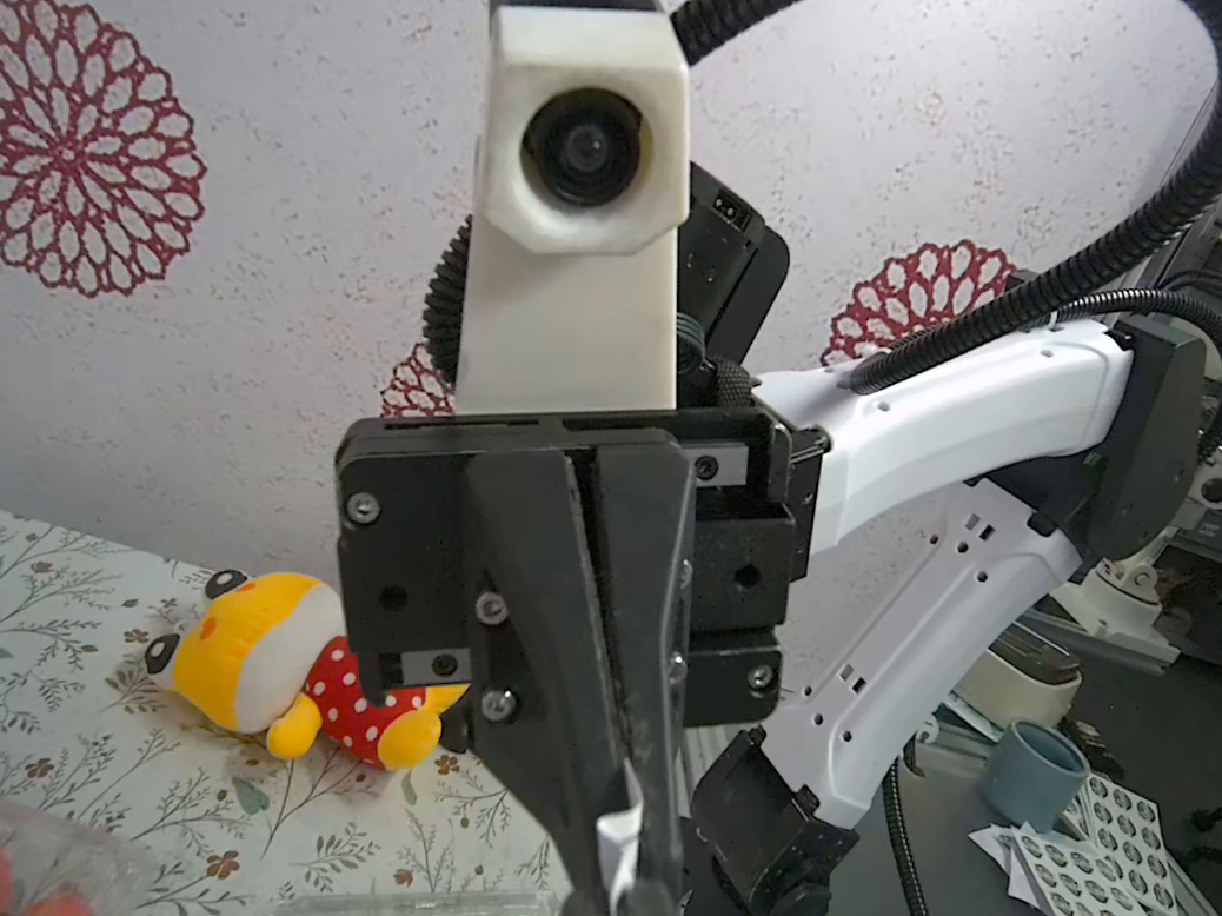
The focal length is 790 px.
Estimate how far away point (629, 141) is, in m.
0.133
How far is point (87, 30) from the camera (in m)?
0.577
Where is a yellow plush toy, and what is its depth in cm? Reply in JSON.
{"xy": [260, 664], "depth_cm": 50.8}
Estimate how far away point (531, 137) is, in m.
0.131
